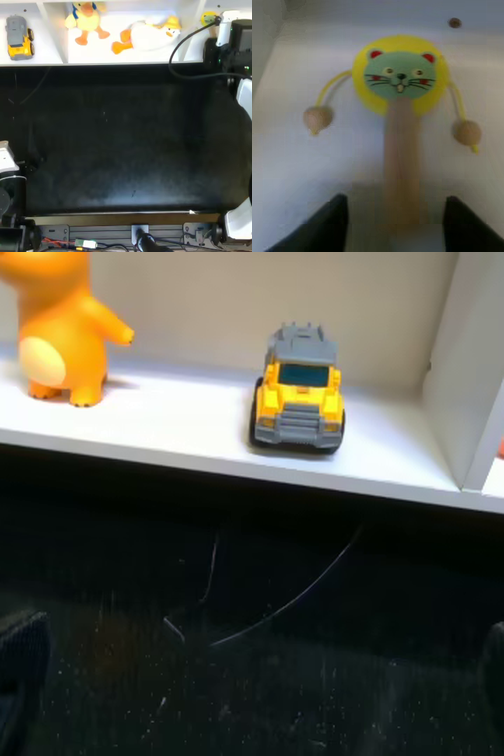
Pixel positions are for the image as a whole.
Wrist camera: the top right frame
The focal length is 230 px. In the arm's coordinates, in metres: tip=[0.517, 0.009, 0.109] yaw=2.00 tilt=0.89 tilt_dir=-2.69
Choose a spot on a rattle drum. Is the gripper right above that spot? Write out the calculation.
Rattle drum: at (400, 77)
Spot straight below the gripper: (396, 198)
Error right in the image ~ 0.001 m
Error up in the image ~ 0.060 m
Image right, in the arm's axes = (cos(yaw), sin(yaw)) = (cos(2.00), sin(2.00)) = (-0.416, 0.909)
Image up, in the arm's axes = (-sin(yaw), cos(yaw)) = (-0.909, -0.416)
Move = error right * image right + error up * image up = 0.001 * (-0.416, 0.909) + 0.060 * (-0.909, -0.416) = (-0.055, -0.024) m
Goal = tip + move = (0.517, 0.009) + (-0.055, -0.024) = (0.462, -0.015) m
Length of the move = sqrt((-0.055)**2 + (-0.024)**2) = 0.060 m
Lined up (within 0.02 m)? 0.060 >= 0.02, so no
